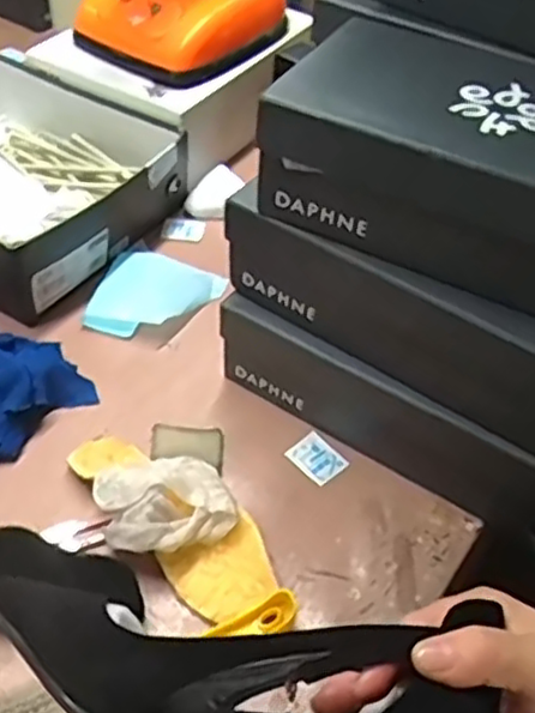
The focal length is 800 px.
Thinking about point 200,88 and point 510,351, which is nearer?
point 510,351

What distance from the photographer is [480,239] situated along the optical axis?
1.664 ft

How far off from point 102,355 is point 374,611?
13.14 inches

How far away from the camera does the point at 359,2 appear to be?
2.107ft

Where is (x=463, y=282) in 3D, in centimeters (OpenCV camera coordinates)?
(13.4, -5.1, 54.5)

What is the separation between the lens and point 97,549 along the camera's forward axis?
1.954ft

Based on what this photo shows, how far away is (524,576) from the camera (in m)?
0.884

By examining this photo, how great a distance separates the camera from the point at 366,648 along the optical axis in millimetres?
338

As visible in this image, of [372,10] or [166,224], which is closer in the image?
[372,10]

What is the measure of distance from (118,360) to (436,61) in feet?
1.240

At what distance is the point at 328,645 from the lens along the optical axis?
341 millimetres

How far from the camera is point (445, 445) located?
2.016ft

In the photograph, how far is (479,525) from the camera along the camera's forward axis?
25.20 inches

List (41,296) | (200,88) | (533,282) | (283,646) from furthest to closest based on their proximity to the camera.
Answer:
(200,88) > (41,296) > (533,282) > (283,646)

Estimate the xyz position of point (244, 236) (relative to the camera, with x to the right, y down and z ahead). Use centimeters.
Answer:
(-1.8, -9.4, 62.5)

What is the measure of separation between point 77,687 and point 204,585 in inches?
10.40

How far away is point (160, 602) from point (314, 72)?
39.0 centimetres

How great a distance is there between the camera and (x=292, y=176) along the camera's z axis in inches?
21.90

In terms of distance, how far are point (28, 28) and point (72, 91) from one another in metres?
0.318

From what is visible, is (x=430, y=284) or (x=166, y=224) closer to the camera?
(x=430, y=284)

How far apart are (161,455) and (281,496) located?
0.104 m

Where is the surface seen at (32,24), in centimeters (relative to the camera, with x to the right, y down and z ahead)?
(-33.3, -47.2, 112.4)

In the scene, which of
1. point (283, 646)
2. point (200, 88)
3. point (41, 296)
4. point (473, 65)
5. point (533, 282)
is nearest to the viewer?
point (283, 646)
